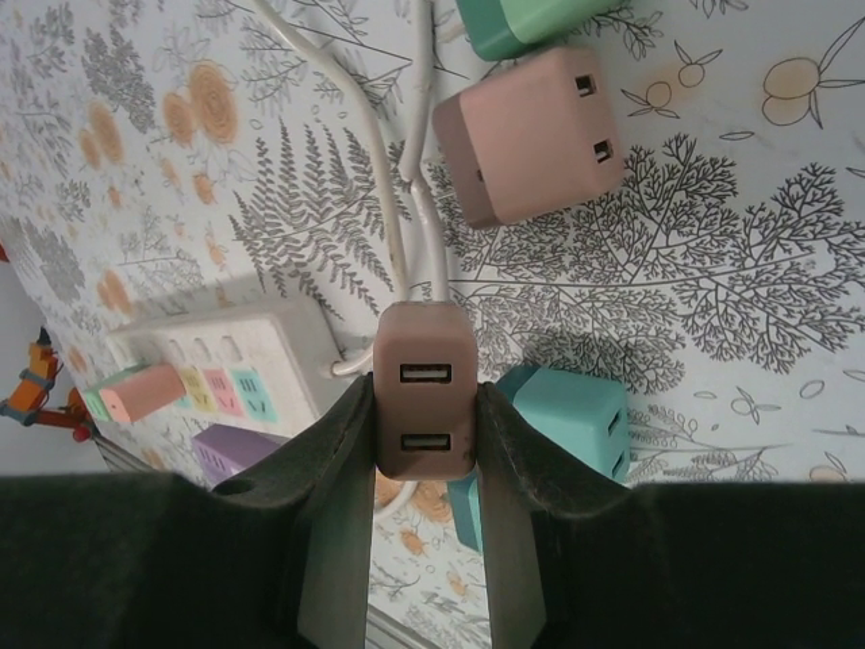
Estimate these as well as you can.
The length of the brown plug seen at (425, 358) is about 5cm.
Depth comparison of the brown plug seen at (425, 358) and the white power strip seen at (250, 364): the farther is the white power strip.
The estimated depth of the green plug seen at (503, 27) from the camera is 14cm.
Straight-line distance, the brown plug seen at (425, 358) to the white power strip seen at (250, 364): 20cm.
